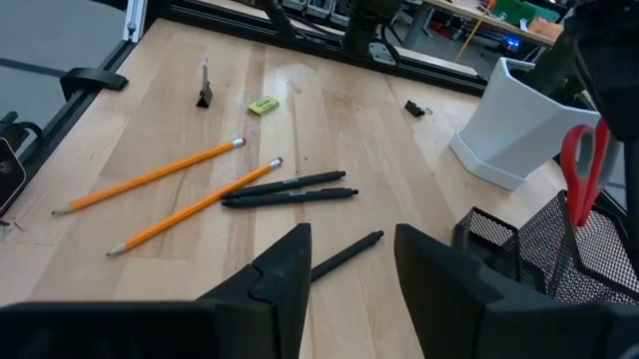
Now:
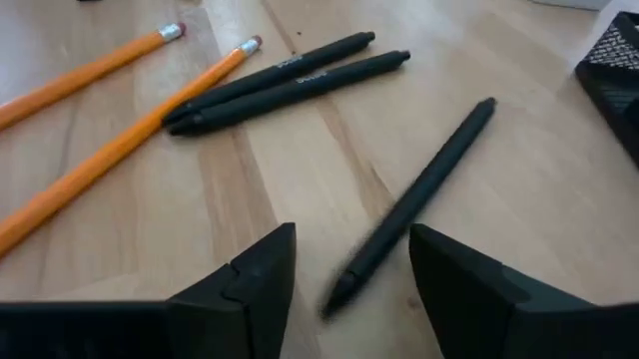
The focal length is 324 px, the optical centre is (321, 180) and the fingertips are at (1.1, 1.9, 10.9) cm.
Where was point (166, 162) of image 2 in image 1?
[216, 218]
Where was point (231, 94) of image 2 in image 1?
[255, 192]
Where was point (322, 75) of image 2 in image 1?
[303, 194]
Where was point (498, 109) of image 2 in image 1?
[382, 238]
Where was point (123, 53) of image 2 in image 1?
[210, 152]
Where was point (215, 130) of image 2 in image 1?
[242, 207]
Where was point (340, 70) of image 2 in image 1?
[314, 193]
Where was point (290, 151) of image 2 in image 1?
[272, 228]
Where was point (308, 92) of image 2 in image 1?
[292, 200]
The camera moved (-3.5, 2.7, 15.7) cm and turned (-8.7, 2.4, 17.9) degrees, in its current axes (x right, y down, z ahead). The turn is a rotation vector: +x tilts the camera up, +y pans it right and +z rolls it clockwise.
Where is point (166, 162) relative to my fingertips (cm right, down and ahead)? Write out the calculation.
Match in image 1: (216, 218)
Lens distortion: small
With the camera's turn undone = (216, 218) rotated by (8.7, -2.4, -17.9) degrees = (212, 202)
Parallax in x = 212 - 166 = 46 px
Pixels from centre = 212 - 321 = -109 px
Depth = (focal length · move right - pixels from centre · move ahead) / parallax = (324 · (-3.5) - (-109) · 15.7) / 46 = (-1134 - (-1711.3)) / 46 = 577.3 / 46 = 12.5 cm
Right of the camera = (x - centre x) · depth / focal length = (166 - 321) · 12.5 / 324 = -6.0 cm
Down from the camera = (y - centre y) · depth / focal length = (162 - 180) · 12.5 / 324 = -0.7 cm
From the fingertips = (right, down, depth) - fingertips = (-6.0, -0.7, 12.5) - (1.1, 1.9, 10.9) = (-7.1, -2.6, 1.6) cm
Is that point where the fingertips would close? no
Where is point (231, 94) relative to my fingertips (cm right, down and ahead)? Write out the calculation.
Match in image 1: (255, 192)
Lens distortion: small
With the camera's turn undone = (255, 192) rotated by (8.7, -2.4, -17.9) degrees = (240, 165)
Parallax in y = 165 - 94 = 71 px
Pixels from centre = 165 - 180 = -15 px
Depth = (focal length · move down - pixels from centre · move ahead) / parallax = (324 · 2.7 - (-15) · 15.7) / 71 = (874.8 - (-235.5)) / 71 = 1110.3 / 71 = 15.6 cm
Right of the camera = (x - centre x) · depth / focal length = (231 - 321) · 15.6 / 324 = -4.3 cm
Down from the camera = (y - centre y) · depth / focal length = (94 - 180) · 15.6 / 324 = -4.1 cm
From the fingertips = (right, down, depth) - fingertips = (-4.3, -4.1, 15.6) - (1.1, 1.9, 10.9) = (-5.4, -6.0, 4.7) cm
Is that point where the fingertips would close? no
